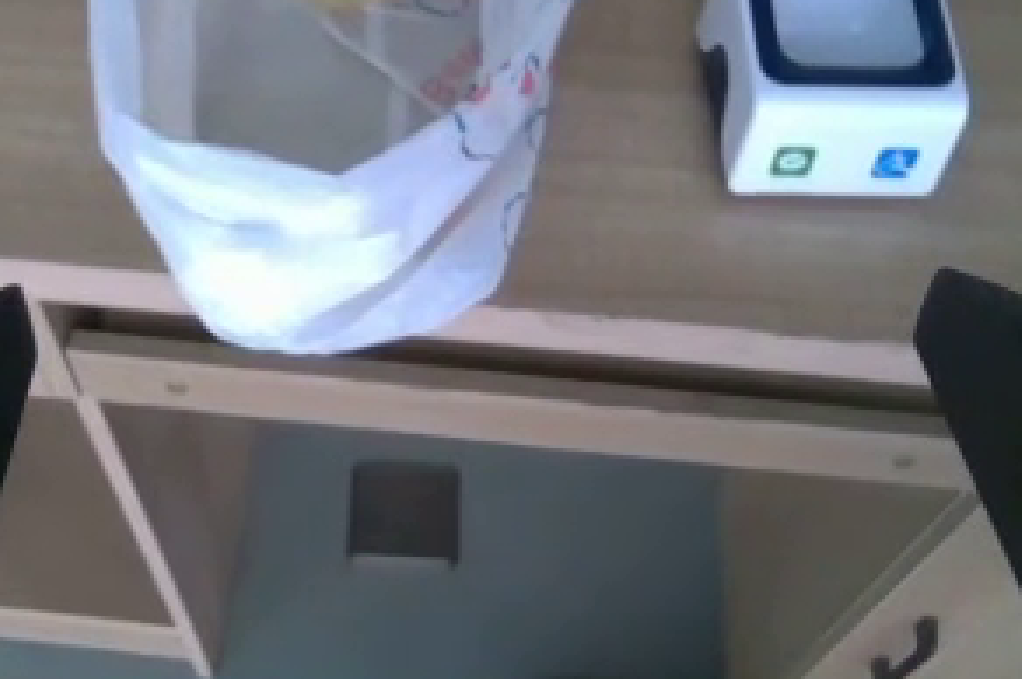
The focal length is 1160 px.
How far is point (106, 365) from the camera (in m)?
0.602
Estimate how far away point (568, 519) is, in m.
1.221
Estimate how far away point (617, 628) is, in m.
1.157
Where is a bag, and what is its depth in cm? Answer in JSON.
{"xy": [320, 138], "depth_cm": 53.3}
